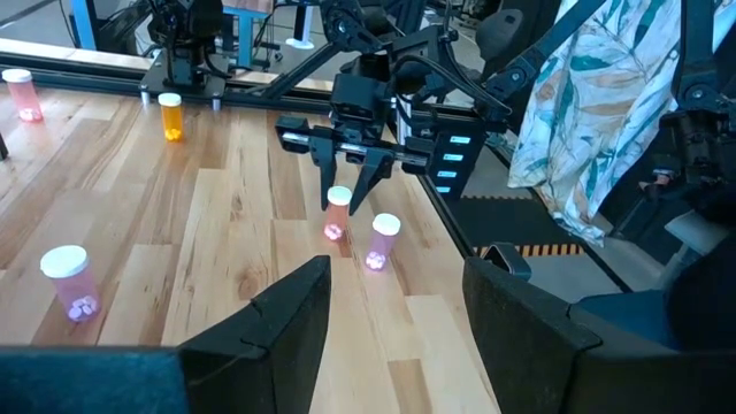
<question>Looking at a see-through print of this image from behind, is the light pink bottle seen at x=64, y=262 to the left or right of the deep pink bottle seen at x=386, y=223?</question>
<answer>Right</answer>
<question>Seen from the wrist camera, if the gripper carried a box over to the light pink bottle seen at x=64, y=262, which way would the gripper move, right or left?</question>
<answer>Left</answer>
